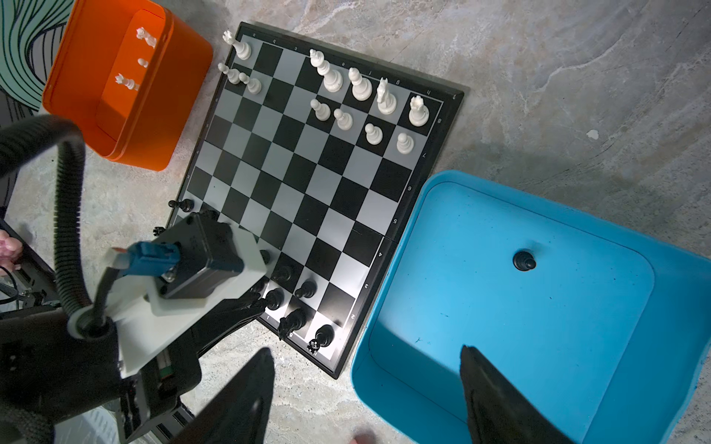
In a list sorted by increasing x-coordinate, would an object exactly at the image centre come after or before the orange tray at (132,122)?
After
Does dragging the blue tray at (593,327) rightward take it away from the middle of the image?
Yes
